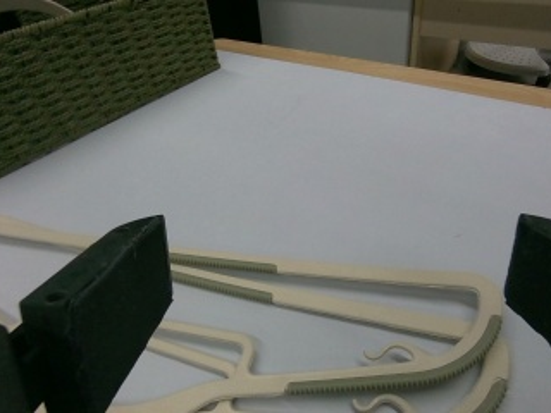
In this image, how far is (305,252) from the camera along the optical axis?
0.26 metres

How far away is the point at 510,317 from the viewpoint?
20.1 centimetres

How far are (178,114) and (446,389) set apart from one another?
405 millimetres

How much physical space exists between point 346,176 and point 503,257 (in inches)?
5.44

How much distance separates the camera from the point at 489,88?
0.45 meters

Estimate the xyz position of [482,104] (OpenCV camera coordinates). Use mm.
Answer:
(222, -110, 382)

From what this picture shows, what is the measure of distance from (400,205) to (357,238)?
49 millimetres

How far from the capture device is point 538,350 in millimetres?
186

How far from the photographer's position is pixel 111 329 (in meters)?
0.07

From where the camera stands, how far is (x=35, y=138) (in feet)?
1.35

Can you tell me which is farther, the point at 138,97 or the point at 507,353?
the point at 138,97

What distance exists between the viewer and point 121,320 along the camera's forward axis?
0.242 feet

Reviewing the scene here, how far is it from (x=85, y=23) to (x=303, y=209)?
12.66 inches

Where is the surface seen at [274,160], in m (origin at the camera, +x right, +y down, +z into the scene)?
(0.000, -0.043, 0.358)

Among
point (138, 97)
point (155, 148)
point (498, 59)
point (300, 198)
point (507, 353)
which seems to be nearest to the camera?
point (507, 353)

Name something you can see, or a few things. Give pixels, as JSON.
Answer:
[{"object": "hangers", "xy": [422, 365]}]

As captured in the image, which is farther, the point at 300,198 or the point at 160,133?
the point at 160,133

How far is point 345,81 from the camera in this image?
0.47m
